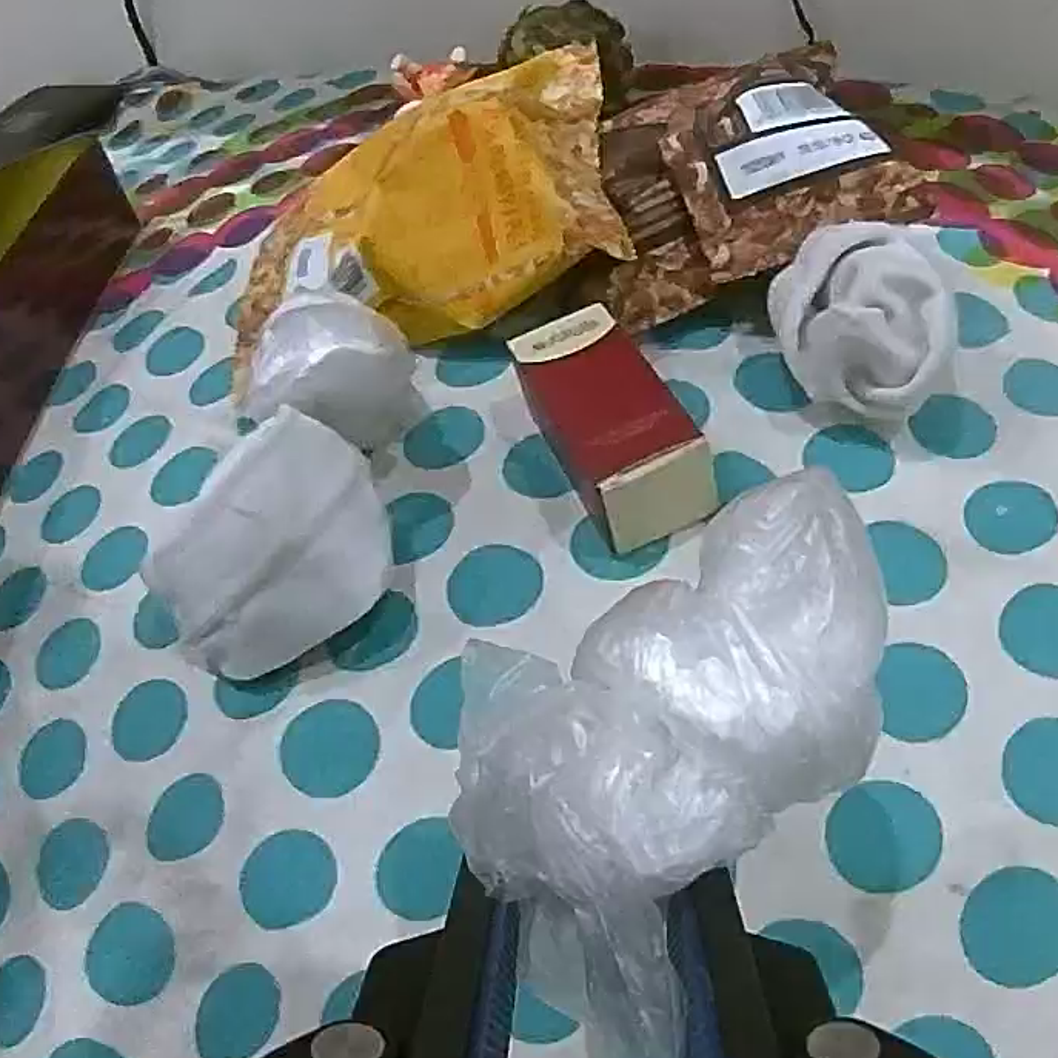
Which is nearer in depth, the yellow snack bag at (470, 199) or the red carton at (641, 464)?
the red carton
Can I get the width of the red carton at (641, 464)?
roughly 3.1 centimetres
